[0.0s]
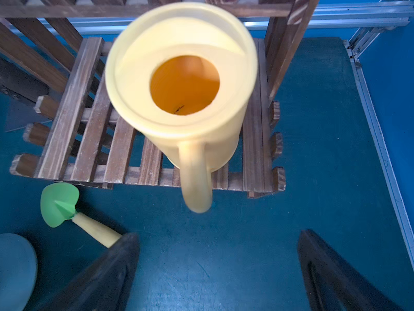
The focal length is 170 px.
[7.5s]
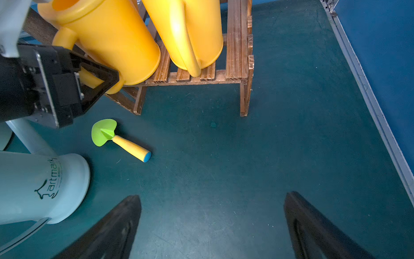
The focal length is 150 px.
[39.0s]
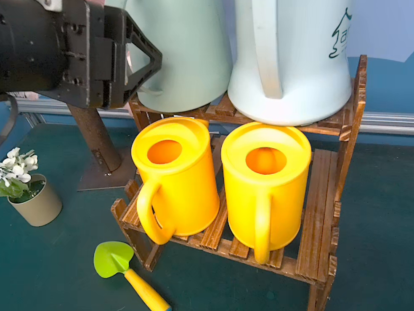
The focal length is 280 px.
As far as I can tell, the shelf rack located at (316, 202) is 390 mm from the camera.
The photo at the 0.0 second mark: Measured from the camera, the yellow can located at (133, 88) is 99 mm away.
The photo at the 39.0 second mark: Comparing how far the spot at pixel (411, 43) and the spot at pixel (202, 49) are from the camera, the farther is the spot at pixel (411, 43).
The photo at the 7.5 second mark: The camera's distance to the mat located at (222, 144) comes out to 351 mm.
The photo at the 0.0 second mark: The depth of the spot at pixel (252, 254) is 314 mm.
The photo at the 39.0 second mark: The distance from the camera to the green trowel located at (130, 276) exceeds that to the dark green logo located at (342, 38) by 181 mm.
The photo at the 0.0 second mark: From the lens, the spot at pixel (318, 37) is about 435 mm away.
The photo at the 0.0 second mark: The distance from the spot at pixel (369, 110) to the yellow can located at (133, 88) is 527 mm.
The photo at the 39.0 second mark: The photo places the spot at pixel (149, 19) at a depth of 291 mm.
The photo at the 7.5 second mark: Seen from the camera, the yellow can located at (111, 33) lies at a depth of 174 mm.
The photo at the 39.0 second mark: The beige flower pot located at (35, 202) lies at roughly 584 mm from the camera.
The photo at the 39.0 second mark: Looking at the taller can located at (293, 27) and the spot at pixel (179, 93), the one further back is the spot at pixel (179, 93).
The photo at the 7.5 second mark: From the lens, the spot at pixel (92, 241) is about 63 mm away.
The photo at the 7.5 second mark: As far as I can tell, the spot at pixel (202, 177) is 335 mm from the camera.
